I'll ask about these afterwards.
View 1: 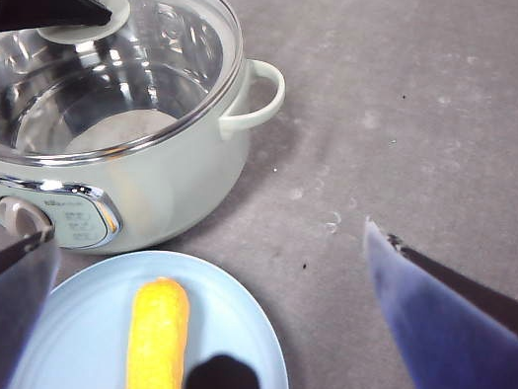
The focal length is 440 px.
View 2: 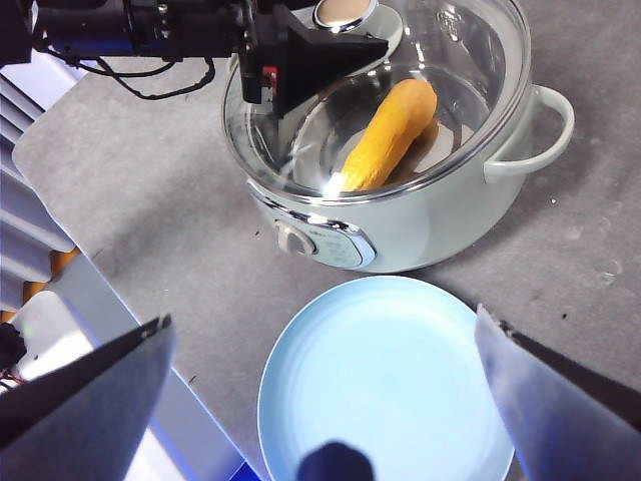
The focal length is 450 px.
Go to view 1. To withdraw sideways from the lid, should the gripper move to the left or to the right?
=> right
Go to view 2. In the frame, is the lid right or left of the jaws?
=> right
